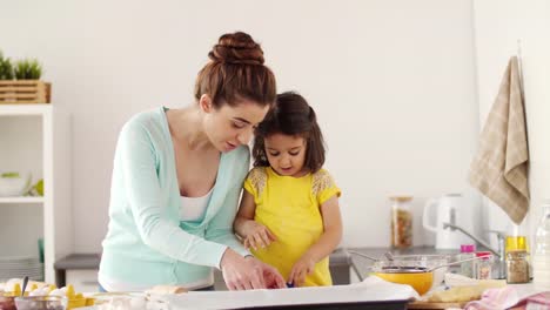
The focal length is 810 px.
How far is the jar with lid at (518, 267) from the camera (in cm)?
199.7
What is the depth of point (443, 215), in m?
3.680
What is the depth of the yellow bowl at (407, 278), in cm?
171.7
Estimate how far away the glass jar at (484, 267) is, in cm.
201.2
